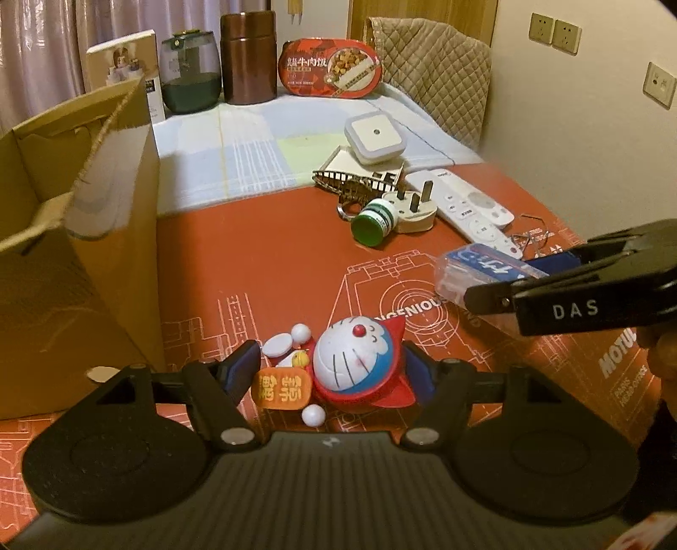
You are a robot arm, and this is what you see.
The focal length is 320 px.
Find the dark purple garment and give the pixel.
Not visible
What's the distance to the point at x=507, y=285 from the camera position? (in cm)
14.9
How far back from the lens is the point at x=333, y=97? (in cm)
57.8
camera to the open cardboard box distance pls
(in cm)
8.9
